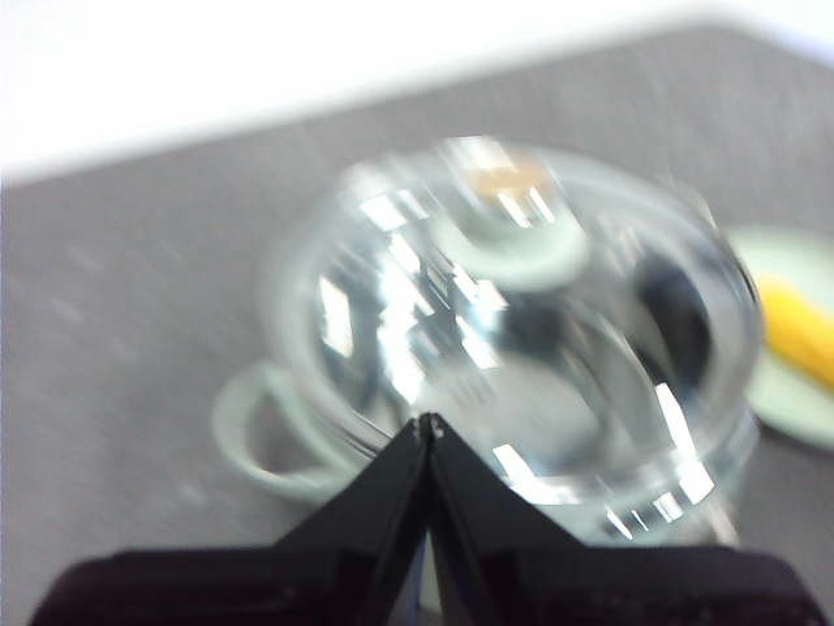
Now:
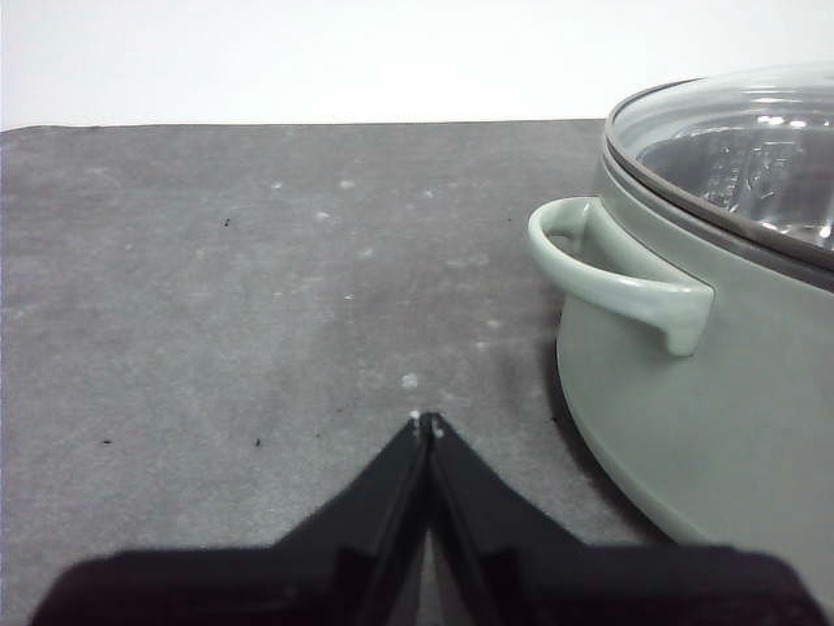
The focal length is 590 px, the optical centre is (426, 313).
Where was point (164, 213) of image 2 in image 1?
out of view
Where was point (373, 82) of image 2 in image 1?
[94, 129]
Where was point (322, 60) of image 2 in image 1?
[29, 119]
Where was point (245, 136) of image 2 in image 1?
out of view
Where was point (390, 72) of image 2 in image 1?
[109, 115]
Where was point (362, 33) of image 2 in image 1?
[65, 84]
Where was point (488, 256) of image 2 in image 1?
[245, 326]
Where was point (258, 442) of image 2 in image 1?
hidden
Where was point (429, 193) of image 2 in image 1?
[181, 258]
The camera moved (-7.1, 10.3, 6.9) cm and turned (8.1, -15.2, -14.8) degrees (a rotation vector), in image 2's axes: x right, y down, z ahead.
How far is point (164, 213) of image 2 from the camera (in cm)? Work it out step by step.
Same point in image 1: out of view, so can't triangulate
Depth by eye ≈ 51.2 cm
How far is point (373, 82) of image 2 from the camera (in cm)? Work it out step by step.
Same point in image 1: (94, 129)
Lens distortion: small
With the camera's turn undone = (94, 129) rotated by (-8.1, 15.2, 14.8) degrees = (323, 180)
Parallax in y = 180 − 82 = 98 px
Pixels from centre = 180 − 313 = -133 px
Depth = (focal length × move down − pixels from centre × move ahead) / parallax = (590 × 10.3 − (-133) × 6.9) / 98 = (6077 − (-917.7)) / 98 = 6994.7 / 98 = 71.4 cm
